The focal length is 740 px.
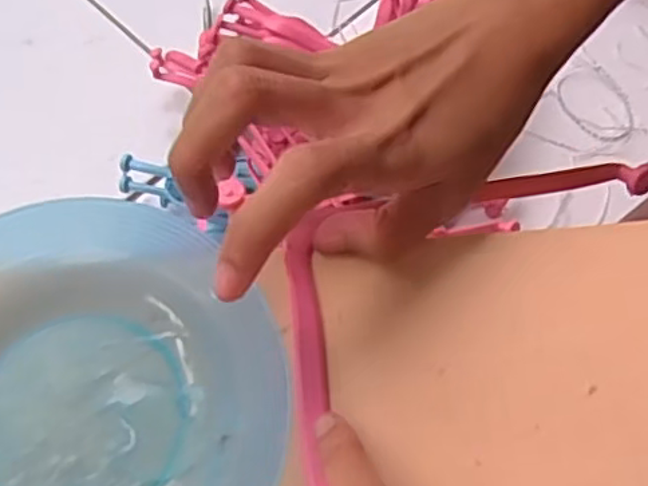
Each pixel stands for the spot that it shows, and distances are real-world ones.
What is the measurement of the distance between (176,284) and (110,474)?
0.06m

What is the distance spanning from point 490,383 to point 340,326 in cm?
5.2

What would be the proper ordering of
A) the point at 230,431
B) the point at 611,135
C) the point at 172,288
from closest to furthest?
the point at 230,431, the point at 172,288, the point at 611,135

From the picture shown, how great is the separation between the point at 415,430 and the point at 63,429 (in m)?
0.11

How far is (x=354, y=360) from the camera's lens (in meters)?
0.25

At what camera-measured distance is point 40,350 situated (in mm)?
242

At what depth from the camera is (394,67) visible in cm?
24.2

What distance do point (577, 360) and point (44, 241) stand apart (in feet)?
0.59

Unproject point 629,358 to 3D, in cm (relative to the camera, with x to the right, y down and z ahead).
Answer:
(10.0, 3.8, 25.4)

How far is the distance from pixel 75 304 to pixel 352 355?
0.10 m

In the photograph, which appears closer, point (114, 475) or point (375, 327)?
point (114, 475)

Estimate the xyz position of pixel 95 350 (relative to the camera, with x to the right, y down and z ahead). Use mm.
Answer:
(-76, 35, 245)

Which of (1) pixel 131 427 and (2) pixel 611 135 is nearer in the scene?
(1) pixel 131 427

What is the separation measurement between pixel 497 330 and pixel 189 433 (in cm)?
10.7

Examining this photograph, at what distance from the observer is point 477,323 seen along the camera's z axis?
0.26m

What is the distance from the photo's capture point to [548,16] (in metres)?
0.25

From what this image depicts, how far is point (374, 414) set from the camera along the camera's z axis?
24.5cm

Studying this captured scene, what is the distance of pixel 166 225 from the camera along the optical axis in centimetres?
24.5

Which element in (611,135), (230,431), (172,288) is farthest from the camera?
(611,135)

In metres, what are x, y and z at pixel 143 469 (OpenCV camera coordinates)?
(-0.056, 0.069, 0.231)

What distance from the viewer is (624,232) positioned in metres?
0.27

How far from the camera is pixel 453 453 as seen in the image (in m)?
0.24
